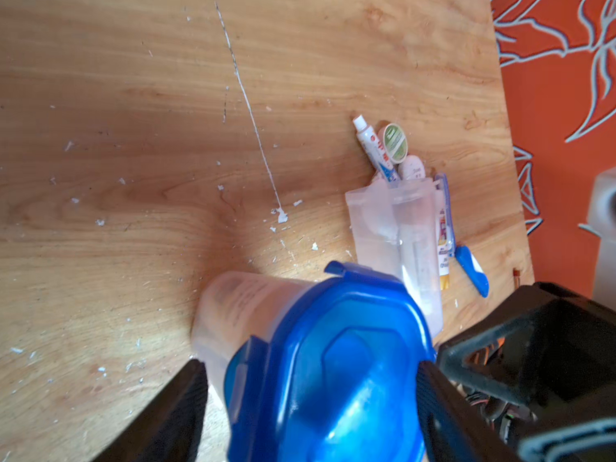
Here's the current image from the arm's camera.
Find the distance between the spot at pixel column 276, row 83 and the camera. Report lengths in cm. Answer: Approx. 25.1 cm.
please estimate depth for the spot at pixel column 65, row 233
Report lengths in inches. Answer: Approx. 6.7 in.
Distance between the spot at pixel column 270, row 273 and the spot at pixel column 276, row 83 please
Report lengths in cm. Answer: Approx. 16.2 cm.
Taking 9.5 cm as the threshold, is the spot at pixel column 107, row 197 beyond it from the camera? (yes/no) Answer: Yes.
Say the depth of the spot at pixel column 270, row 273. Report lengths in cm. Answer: Approx. 24.0 cm.
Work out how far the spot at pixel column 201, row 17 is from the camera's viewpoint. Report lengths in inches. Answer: Approx. 8.5 in.
